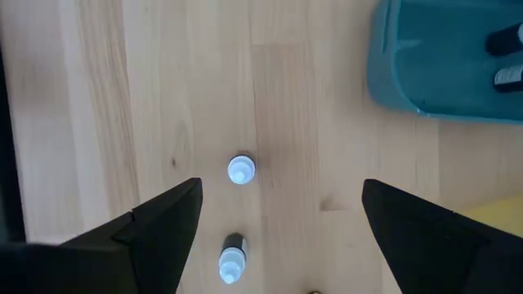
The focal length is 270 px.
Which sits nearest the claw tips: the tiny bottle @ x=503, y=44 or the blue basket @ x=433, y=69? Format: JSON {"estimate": "blue basket"}
